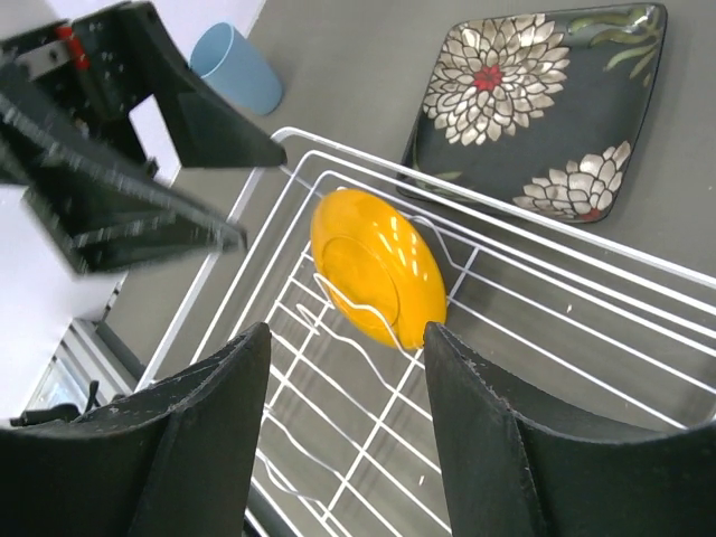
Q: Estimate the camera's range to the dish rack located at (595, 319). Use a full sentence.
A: The estimated depth of the dish rack located at (595, 319) from the camera is 33.0cm.
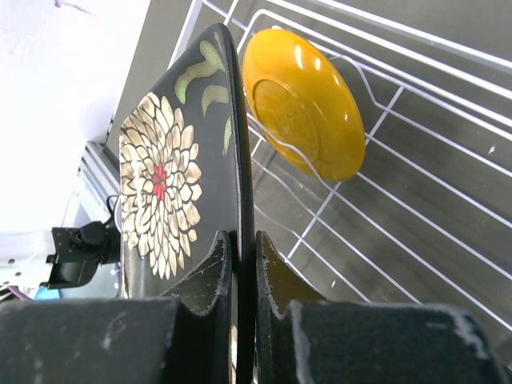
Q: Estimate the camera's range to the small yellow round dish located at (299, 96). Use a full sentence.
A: The estimated depth of the small yellow round dish located at (299, 96) from the camera is 23.8cm.
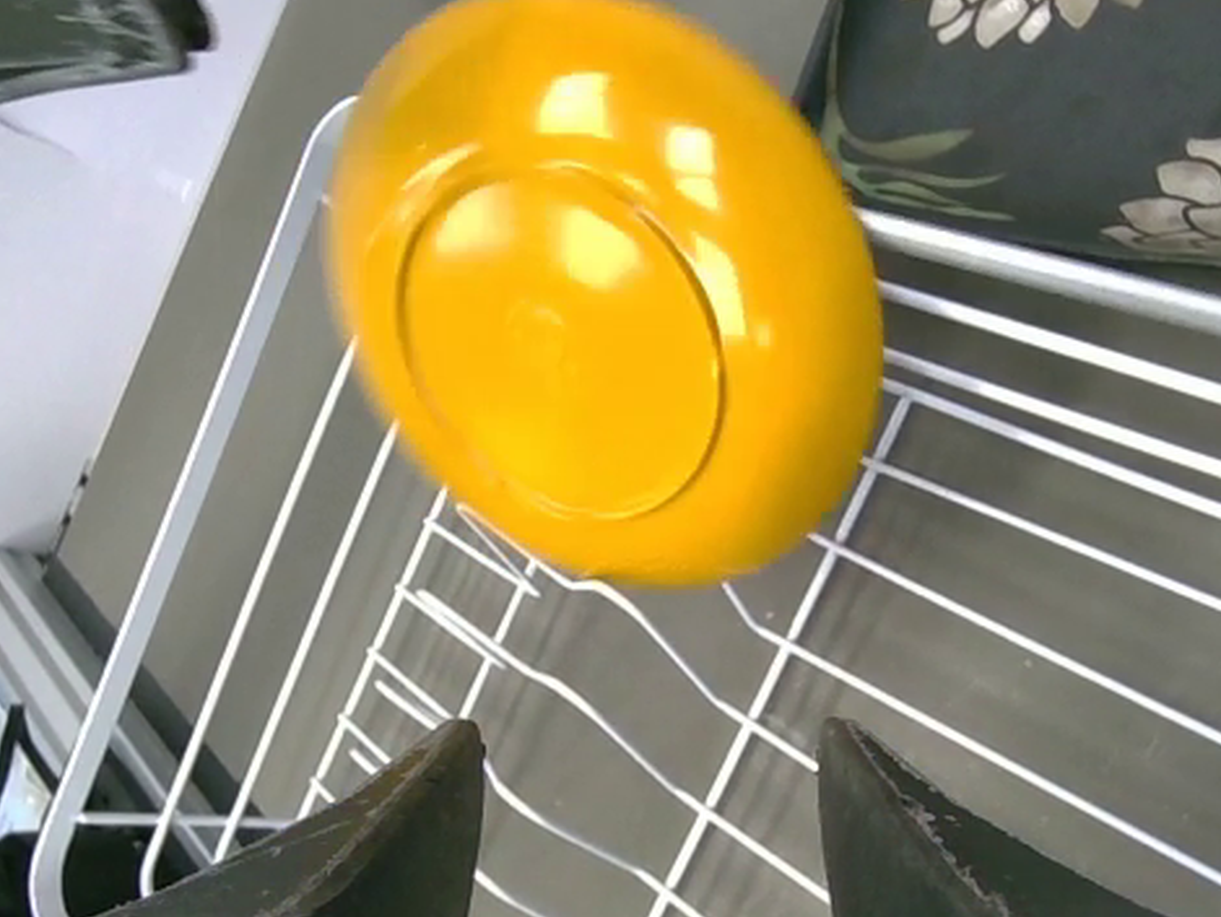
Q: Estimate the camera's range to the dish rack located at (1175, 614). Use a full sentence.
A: The estimated depth of the dish rack located at (1175, 614) from the camera is 27.4cm.
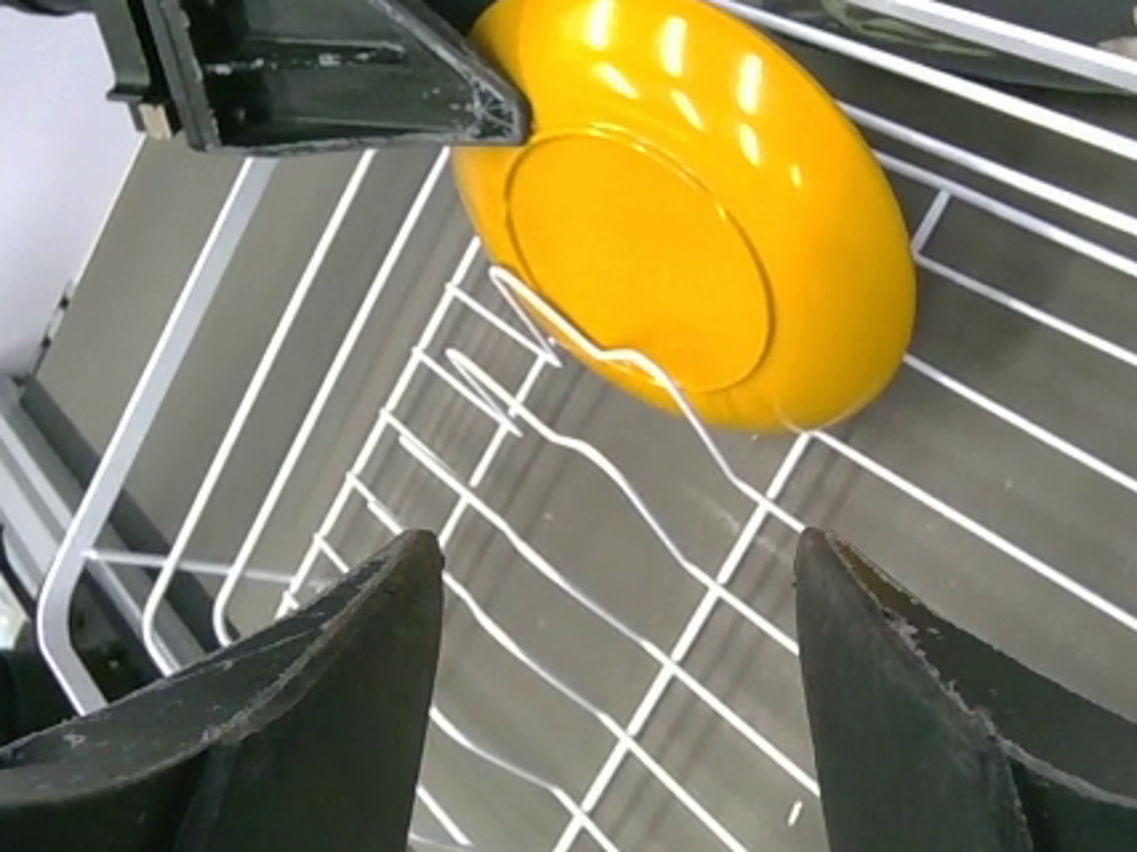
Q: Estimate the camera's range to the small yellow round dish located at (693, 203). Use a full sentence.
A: The estimated depth of the small yellow round dish located at (693, 203) from the camera is 26.2cm.
